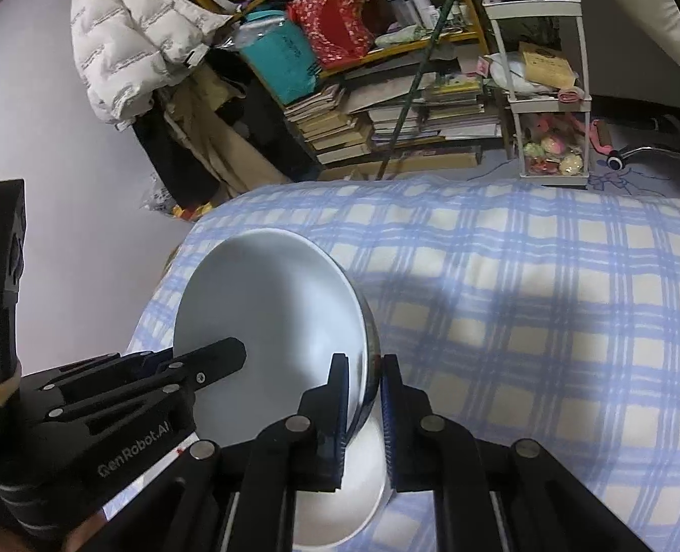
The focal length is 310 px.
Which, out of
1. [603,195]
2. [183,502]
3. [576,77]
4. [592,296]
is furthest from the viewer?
[576,77]

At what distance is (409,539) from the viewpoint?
15.6cm

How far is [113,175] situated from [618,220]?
4.805 ft

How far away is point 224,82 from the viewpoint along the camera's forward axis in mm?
890

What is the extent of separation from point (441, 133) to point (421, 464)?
0.97m

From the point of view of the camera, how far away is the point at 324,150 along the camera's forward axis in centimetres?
105.6

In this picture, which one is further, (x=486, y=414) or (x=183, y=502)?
(x=486, y=414)

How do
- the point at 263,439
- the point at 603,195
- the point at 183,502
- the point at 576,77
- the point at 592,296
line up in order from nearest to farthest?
the point at 183,502
the point at 263,439
the point at 592,296
the point at 603,195
the point at 576,77

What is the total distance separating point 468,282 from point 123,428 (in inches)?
9.78

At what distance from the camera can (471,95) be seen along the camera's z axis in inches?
27.83

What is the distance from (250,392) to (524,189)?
0.31 m

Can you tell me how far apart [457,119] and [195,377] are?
0.96 meters

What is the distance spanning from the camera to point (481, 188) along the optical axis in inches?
11.91

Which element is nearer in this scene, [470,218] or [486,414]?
[486,414]

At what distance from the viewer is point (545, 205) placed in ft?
0.80

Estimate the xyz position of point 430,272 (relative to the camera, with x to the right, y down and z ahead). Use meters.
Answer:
(0.079, -0.004, 0.264)

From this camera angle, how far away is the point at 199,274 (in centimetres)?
14.2

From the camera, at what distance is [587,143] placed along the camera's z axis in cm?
50.4

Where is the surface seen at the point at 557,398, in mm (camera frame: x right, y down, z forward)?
(145, 82, 159)

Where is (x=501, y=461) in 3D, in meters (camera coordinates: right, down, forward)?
(0.041, 0.047, 0.061)

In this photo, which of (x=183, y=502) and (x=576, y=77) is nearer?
(x=183, y=502)

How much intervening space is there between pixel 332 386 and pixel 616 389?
7.58 inches

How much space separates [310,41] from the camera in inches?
27.58
